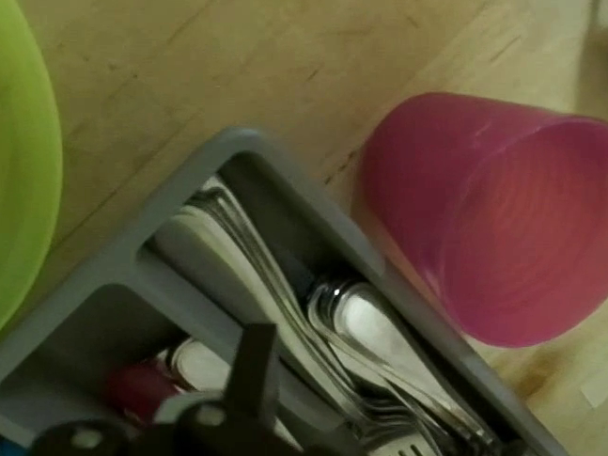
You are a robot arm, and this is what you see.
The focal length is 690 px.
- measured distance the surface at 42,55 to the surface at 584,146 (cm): 16.9
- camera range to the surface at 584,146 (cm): 21.0
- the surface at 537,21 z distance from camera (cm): 27.6
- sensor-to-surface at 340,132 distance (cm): 26.6
